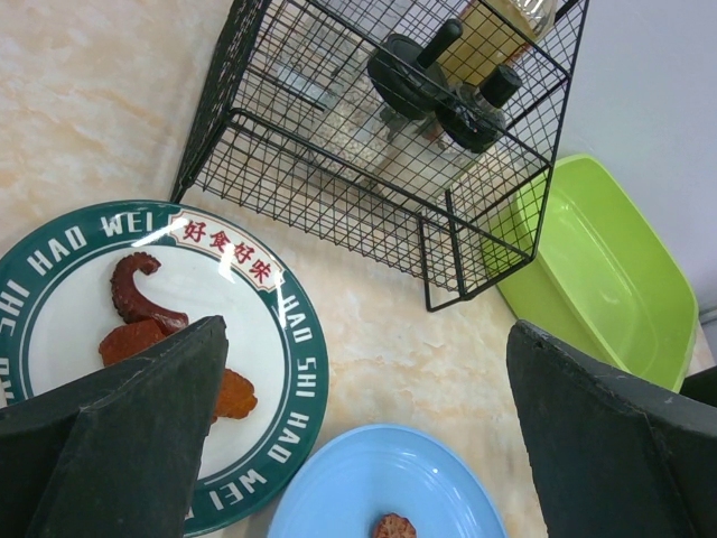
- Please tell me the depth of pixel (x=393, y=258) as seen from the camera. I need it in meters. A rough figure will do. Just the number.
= 0.46
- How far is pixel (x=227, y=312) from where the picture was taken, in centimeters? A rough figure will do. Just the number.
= 33
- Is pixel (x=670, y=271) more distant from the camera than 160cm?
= No
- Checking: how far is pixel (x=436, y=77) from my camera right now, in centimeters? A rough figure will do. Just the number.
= 36
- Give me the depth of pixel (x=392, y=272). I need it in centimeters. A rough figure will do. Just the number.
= 45
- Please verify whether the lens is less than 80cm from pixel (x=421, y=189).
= Yes
